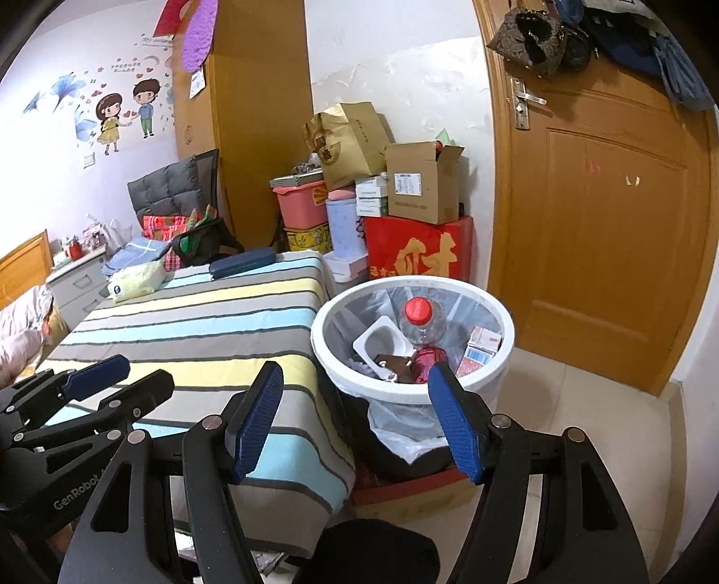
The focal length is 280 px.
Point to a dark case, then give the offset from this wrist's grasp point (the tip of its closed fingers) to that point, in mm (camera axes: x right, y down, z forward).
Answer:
[243,262], offset (-220, -108, 394)

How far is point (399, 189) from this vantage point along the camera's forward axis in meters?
0.89

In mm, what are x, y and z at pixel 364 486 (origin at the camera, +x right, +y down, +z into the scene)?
(18, 280, 342)

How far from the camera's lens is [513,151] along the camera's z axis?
2.197ft

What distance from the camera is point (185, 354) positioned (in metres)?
0.30

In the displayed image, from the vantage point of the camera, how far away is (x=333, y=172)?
987mm

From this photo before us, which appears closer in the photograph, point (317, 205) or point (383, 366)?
point (383, 366)

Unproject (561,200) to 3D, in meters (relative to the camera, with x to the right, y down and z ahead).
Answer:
(0.637, -0.298, 0.626)

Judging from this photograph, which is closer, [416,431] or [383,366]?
[416,431]

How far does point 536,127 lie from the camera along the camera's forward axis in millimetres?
576

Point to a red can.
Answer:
(427, 362)

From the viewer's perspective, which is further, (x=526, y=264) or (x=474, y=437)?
(x=526, y=264)

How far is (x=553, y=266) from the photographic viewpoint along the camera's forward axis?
0.73 metres

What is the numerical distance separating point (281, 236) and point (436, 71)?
1.01m

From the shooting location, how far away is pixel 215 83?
798 millimetres

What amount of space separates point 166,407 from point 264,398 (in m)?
0.22

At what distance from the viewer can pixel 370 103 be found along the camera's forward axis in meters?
0.88

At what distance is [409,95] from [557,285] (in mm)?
875

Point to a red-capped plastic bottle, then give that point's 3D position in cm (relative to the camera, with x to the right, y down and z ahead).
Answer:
(423, 321), at (7.4, 2.5, 28.2)

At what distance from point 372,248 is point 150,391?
1017mm

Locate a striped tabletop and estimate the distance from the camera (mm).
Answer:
[202,315], 385 mm

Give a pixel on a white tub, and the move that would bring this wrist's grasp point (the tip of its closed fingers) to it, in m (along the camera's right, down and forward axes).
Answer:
(382, 343), offset (0.037, 0.020, 0.215)

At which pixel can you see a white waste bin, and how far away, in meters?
(490, 375), 0.221 meters
